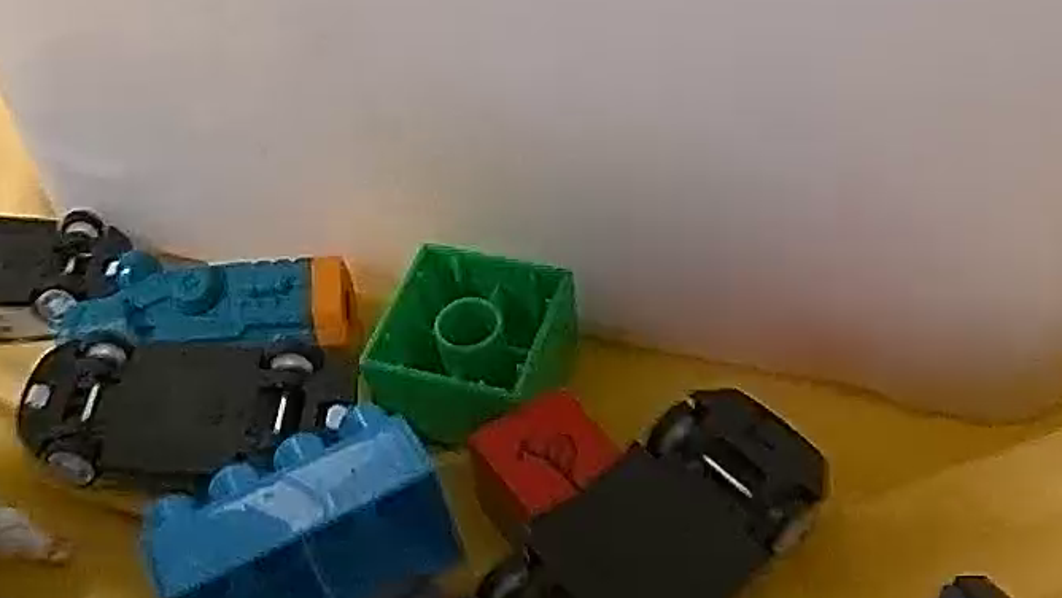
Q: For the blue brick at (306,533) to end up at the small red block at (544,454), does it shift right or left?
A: right
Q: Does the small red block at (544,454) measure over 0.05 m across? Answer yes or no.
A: no
